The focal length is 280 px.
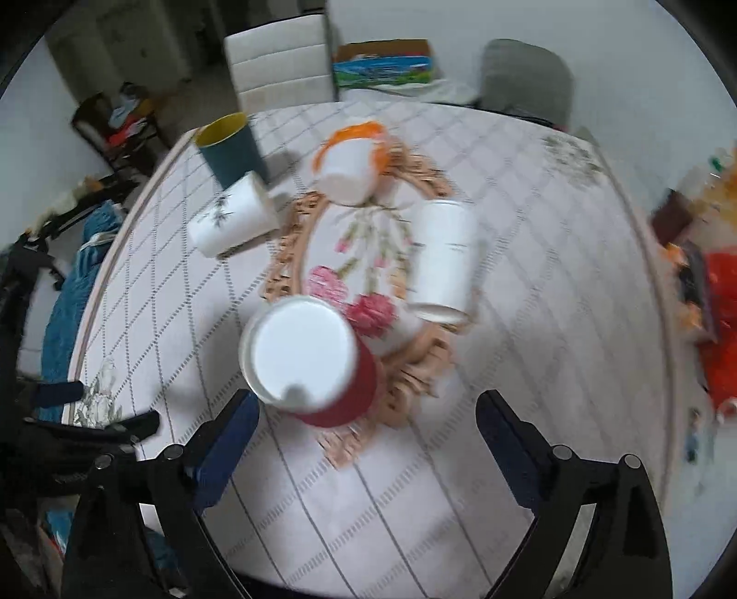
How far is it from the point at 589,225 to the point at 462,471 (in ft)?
1.225

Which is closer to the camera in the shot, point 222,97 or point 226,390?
point 226,390

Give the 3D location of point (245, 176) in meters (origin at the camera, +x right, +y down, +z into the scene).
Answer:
(-0.136, -0.152, 0.272)

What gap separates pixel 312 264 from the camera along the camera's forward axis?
0.989ft

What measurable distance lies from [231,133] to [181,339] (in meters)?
0.262

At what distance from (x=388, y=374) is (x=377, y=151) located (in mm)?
232

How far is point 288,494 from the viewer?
21.8cm

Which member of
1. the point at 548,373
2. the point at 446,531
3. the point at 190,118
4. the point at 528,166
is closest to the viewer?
the point at 446,531

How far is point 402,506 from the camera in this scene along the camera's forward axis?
0.211 metres

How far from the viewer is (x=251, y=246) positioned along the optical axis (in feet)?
1.038

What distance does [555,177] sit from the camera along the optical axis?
34.0 cm

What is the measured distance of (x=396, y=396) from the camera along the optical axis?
0.248 metres

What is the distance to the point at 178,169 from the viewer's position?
397 millimetres

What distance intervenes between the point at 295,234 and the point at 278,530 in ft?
1.053

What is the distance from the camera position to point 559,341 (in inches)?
10.04

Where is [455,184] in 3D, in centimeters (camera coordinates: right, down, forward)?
(11.5, -16.6, 33.3)

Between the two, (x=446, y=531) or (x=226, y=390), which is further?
(x=226, y=390)
